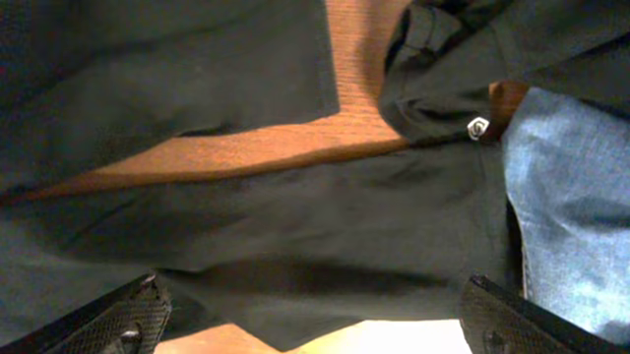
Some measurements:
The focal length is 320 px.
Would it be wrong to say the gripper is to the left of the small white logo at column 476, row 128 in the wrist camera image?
no
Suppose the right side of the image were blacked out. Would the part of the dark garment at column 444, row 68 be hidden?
yes
